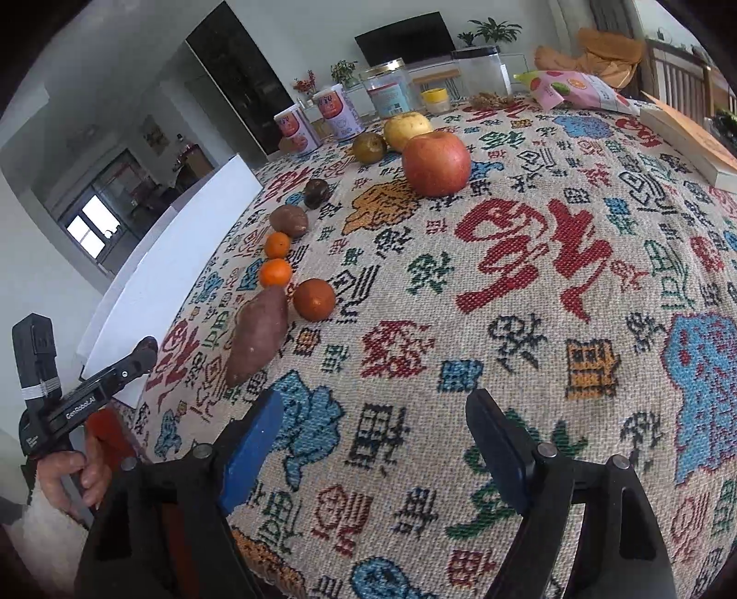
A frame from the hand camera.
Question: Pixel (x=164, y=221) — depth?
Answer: 0.554 m.

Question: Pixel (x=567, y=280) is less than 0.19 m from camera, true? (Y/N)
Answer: Y.

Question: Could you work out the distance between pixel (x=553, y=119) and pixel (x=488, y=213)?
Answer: About 0.255 m.

